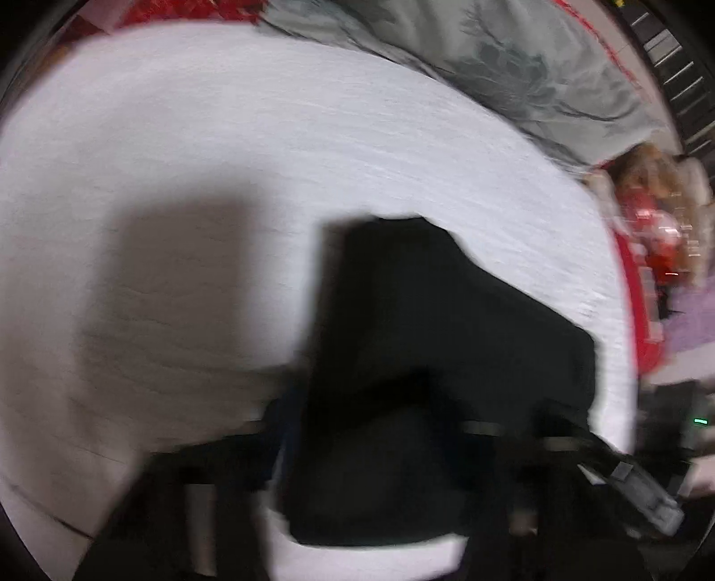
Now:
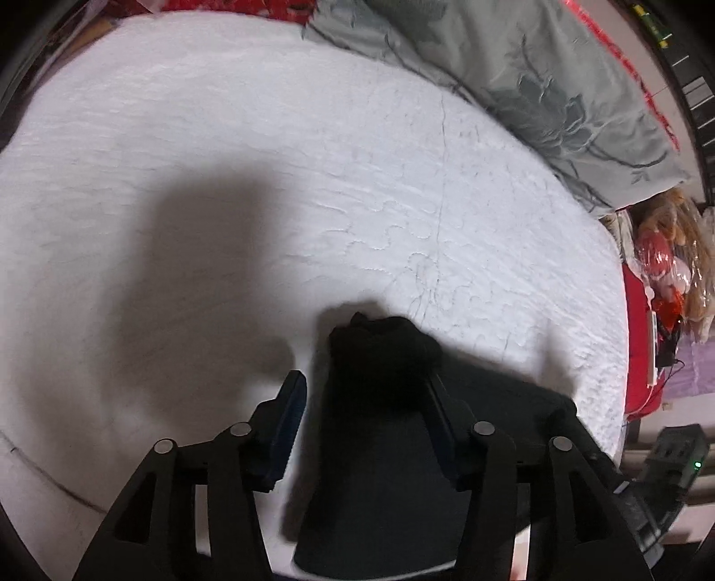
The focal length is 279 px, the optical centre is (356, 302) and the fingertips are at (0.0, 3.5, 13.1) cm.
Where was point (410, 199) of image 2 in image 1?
[394, 167]
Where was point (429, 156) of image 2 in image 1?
[404, 127]
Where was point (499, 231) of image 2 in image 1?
[484, 192]
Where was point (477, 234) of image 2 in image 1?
[463, 196]
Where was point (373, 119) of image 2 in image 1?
[341, 100]
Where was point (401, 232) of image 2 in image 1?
[390, 200]
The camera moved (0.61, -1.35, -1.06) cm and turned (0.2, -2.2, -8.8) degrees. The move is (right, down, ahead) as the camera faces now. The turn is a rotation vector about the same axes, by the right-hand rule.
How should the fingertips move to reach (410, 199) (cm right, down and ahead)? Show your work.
Same point in image 1: (394, 167)
Lens distortion: too large to triangulate
Depth by eye ≈ 18.5 cm
Right of the camera ≈ 3.8 cm
Down from the camera ≈ -7.3 cm
Offset = (right, down, depth) - fingertips = (3.8, -7.3, 18.5) - (0.0, 3.5, 13.1) = (3.8, -10.8, 5.4) cm
Between the fingers? no
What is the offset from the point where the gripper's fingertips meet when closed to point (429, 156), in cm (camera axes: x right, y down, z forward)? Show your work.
Same point in image 1: (404, 127)
Lens distortion: too large to triangulate
Depth by eye ≈ 20.6 cm
Right of the camera ≈ 6.1 cm
Down from the camera ≈ -12.3 cm
Offset = (right, down, depth) - fingertips = (6.1, -12.3, 20.6) - (0.0, 3.5, 13.1) = (6.1, -15.8, 7.5) cm
Between the fingers? no
